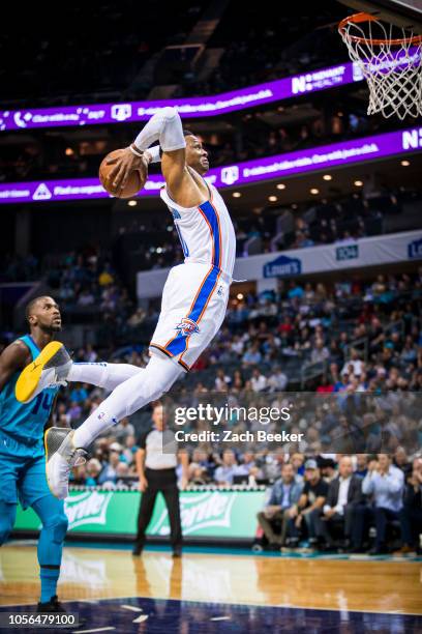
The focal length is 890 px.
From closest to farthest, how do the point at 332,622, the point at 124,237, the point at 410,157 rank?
the point at 332,622 → the point at 410,157 → the point at 124,237

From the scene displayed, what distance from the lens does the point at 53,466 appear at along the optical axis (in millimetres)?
5449

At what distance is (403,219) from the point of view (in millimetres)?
25250

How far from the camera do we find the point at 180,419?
24.9ft

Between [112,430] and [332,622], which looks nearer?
[332,622]

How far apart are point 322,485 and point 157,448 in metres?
2.67

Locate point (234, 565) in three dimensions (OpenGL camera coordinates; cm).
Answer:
(33, -347, -1249)

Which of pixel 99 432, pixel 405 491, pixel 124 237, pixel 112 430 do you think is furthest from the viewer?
pixel 124 237

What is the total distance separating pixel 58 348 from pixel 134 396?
0.67 meters

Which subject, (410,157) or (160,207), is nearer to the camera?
(410,157)

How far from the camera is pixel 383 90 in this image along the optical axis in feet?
27.5

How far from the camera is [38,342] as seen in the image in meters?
7.03

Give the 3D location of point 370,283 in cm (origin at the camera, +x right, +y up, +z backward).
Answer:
(510, 107, -2845)

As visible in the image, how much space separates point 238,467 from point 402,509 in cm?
356

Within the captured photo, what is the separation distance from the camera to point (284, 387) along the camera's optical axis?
2017cm

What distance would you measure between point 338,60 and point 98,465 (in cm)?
1668

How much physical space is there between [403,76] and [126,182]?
144 inches

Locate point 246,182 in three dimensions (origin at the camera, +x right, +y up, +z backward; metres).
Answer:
(1.18, 4.44, -29.56)

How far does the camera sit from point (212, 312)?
220 inches

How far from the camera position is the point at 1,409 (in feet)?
23.7

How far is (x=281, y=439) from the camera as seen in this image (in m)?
7.39

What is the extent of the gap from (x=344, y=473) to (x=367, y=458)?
425 millimetres

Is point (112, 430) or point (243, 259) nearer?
point (112, 430)
